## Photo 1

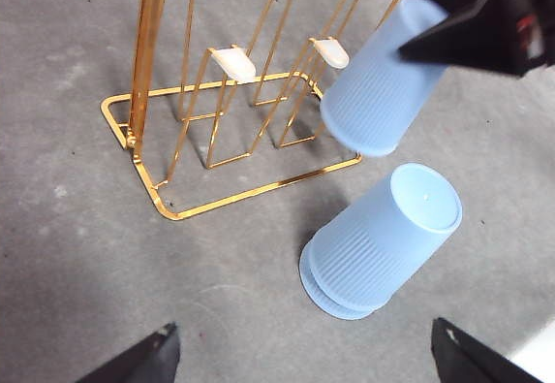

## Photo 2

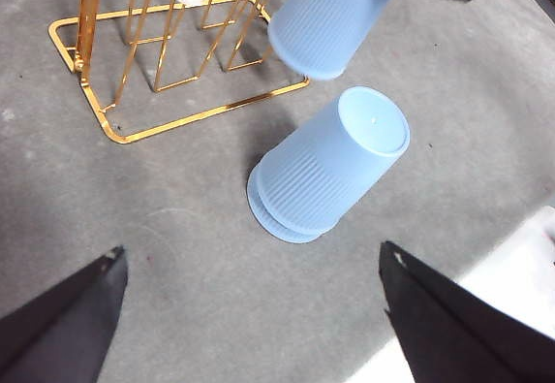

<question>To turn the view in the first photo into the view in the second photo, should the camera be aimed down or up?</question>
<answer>down</answer>
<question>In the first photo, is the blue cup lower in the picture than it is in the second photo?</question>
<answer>yes</answer>
